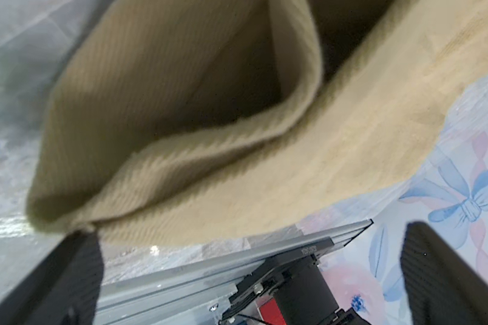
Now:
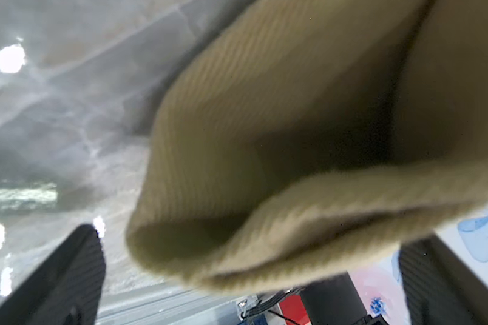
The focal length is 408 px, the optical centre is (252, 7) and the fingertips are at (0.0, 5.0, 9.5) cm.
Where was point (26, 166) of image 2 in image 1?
out of view
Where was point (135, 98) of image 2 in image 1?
[28, 94]
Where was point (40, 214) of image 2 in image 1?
out of view
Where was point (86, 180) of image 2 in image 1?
[1, 170]
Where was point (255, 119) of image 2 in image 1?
[140, 105]
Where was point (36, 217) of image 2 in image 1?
out of view
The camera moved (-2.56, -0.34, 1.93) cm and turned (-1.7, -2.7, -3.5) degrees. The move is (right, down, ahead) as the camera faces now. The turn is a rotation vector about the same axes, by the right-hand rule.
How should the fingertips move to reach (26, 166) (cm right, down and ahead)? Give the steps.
In image 1: out of view, so can't triangulate
Depth by eye: about 7.7 cm
Right of the camera: about -4.2 cm
Down from the camera: about 2.8 cm
From the fingertips = (right, down, depth) - fingertips = (-4.2, 2.8, 7.7) - (0.0, 5.0, 9.5) = (-4.2, -2.2, -1.8) cm
Between the fingers? no
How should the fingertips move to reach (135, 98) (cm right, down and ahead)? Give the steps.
In image 1: (28, 94)
Lens distortion: small
Corrected for the turn = (28, 94) rotated by (1.7, 2.7, 3.5) degrees = (49, 67)
Disparity in x = 49 - 135 = -86 px
Pixels from centre = 49 - 252 = -203 px
Depth = (focal length * move right - pixels from centre * move ahead) / disparity = (408 * (-2.56) - (-203) * 1.93) / (-86) = (-1044.48 - (-391.79)) / (-86) = -652.69 / (-86) = 7.6 cm
Right of the camera = (x - centre x) * depth / focal length = (135 - 252) * 7.6 / 408 = -2.2 cm
Down from the camera = (y - centre y) * depth / focal length = (98 - 7) * 7.6 / 408 = 1.7 cm
From the fingertips = (right, down, depth) - fingertips = (-2.2, 1.7, 7.6) - (0.0, 5.0, 9.5) = (-2.2, -3.3, -1.9) cm
Between the fingers? no
